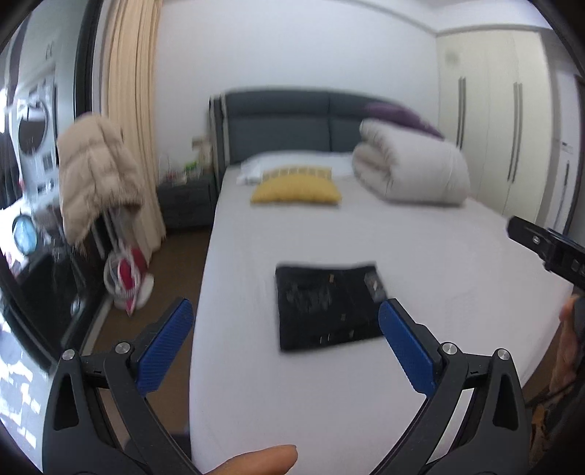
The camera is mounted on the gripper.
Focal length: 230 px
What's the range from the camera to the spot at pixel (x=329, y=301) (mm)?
The spot at pixel (x=329, y=301) sits about 522 millimeters away.
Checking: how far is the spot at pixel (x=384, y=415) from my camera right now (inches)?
About 11.5 inches.
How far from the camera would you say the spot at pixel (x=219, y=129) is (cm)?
About 176.3 centimeters from the camera.
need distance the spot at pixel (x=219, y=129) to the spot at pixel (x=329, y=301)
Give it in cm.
Looks like 179.7 centimeters.
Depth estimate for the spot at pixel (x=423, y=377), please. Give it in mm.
61 millimeters from the camera.
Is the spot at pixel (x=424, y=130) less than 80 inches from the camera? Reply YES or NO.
YES.
